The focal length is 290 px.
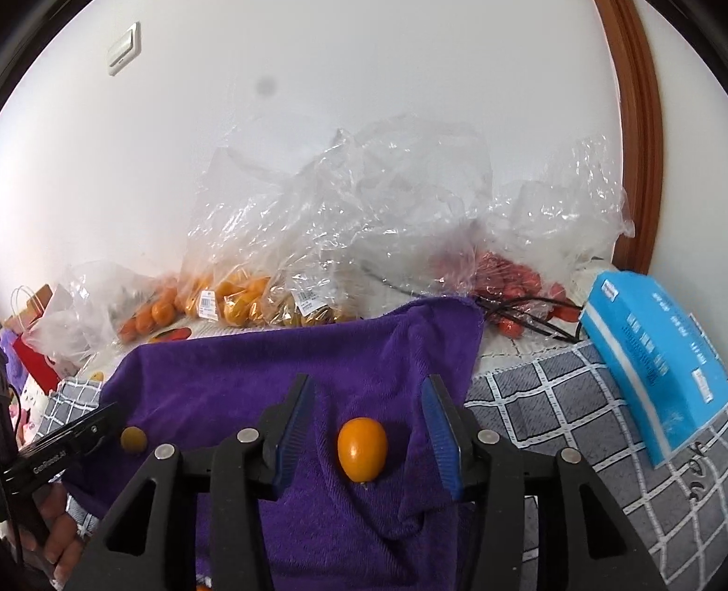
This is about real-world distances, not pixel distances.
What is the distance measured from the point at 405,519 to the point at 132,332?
458 mm

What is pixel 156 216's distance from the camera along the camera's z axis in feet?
1.27

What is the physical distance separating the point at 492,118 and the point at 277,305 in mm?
350

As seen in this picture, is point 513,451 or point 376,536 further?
point 376,536

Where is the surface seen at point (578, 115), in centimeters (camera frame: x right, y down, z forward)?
(29.8, -25.8, 25.9)

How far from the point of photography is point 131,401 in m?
0.23

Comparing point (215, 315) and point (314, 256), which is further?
point (215, 315)

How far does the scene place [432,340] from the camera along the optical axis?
0.718 ft

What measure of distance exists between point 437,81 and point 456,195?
20.8 centimetres

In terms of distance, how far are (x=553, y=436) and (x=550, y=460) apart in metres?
0.12

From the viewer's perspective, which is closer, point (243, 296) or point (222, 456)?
point (222, 456)

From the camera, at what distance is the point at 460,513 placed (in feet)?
0.35

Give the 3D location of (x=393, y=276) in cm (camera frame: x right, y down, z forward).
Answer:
(2.8, -1.8, 27.3)

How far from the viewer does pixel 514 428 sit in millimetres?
164

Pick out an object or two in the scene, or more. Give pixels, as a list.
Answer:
- blue tissue box (662,354)
- yellow fruit (133,439)

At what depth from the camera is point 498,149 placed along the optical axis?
12.21 inches

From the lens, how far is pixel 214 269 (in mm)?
352

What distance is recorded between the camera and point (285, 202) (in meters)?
0.32
